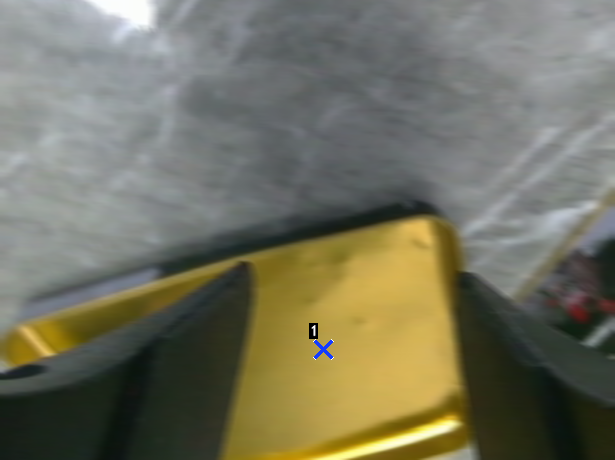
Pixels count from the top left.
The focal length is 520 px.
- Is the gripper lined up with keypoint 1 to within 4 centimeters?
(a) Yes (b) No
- (b) No
